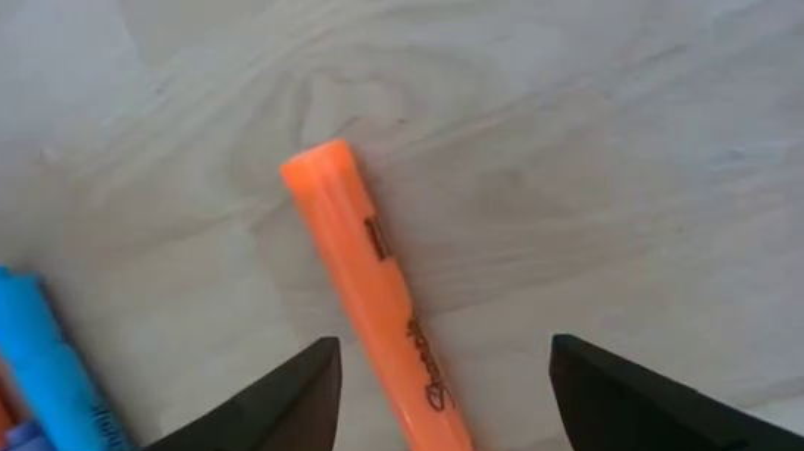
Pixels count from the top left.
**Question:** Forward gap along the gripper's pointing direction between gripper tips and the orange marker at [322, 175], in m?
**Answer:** About 0.018 m

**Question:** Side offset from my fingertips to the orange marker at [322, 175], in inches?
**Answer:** 1.1 in left

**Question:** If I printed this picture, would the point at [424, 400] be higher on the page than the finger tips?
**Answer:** No

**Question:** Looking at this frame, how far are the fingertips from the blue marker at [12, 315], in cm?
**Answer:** About 13.1 cm

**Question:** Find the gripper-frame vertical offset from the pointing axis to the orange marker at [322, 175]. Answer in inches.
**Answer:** 1.5 in up

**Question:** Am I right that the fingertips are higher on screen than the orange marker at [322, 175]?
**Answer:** No

